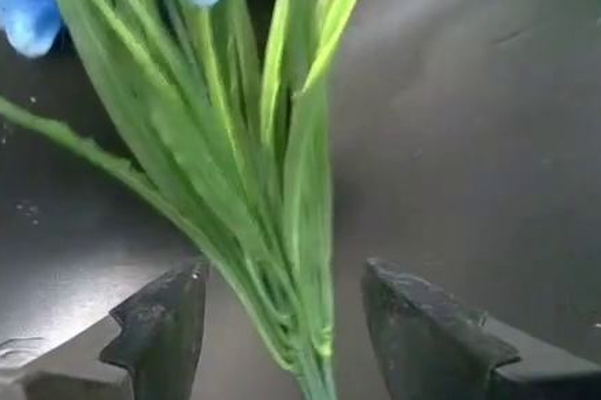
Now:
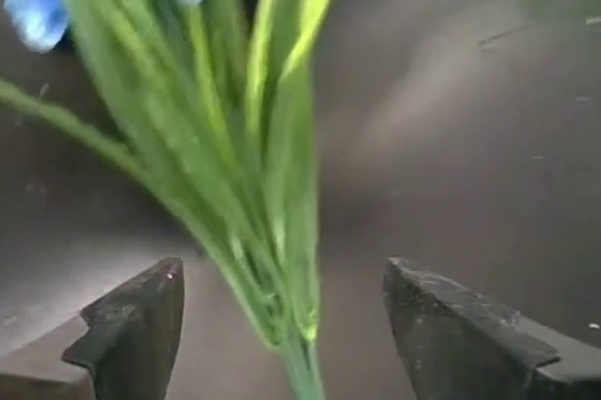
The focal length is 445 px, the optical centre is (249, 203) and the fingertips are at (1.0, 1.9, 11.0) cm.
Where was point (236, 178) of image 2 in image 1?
[251, 197]
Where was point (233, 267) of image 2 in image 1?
[246, 287]
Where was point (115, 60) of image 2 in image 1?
[116, 69]
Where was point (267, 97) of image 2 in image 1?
[282, 110]
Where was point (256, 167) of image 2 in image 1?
[272, 185]
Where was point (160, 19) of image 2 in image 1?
[166, 24]
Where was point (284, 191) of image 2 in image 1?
[300, 209]
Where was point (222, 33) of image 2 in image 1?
[234, 40]
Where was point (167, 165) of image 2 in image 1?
[177, 182]
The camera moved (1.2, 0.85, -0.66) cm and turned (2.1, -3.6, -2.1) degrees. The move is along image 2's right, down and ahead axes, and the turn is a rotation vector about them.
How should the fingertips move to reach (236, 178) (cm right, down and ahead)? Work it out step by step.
Same point in image 1: (251, 197)
Lens distortion: small
Without the rotation = (251, 197) rotated by (-2.1, 3.6, 2.1) degrees = (279, 214)
Shift in x = 279 − 236 = 43 px
Pixels from centre = 279 − 249 = 30 px
Depth = (focal length × move right − pixels from centre × move ahead) / shift = (445 × 1.2 − 30 × (-0.66)) / 43 = (534 − (-19.8)) / 43 = 553.8 / 43 = 12.9 cm
Right of the camera = (x − centre x) × depth / focal length = (236 − 249) × 12.9 / 445 = -0.4 cm
Down from the camera = (y − centre y) × depth / focal length = (178 − 203) × 12.9 / 445 = -0.7 cm
Offset = (right, down, depth) − fingertips = (-0.4, -0.7, 12.9) − (1.0, 1.9, 11.0) = (-1.4, -2.6, 1.9) cm
Between the fingers? no
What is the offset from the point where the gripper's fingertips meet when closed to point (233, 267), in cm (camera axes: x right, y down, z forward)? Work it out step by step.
Same point in image 1: (246, 287)
Lens distortion: small
Without the rotation = (246, 287) rotated by (-2.1, 3.6, 2.1) degrees = (271, 304)
Shift in x = 271 − 233 = 38 px
Pixels from centre = 271 − 249 = 22 px
Depth = (focal length × move right − pixels from centre × move ahead) / shift = (445 × 1.2 − 22 × (-0.66)) / 38 = (534 − (-14.52)) / 38 = 548.52 / 38 = 14.4 cm
Right of the camera = (x − centre x) × depth / focal length = (233 − 249) × 14.4 / 445 = -0.5 cm
Down from the camera = (y − centre y) × depth / focal length = (267 − 203) × 14.4 / 445 = 2.1 cm
Offset = (right, down, depth) − fingertips = (-0.5, 2.1, 14.4) − (1.0, 1.9, 11.0) = (-1.5, 0.2, 3.4) cm
Between the fingers? no
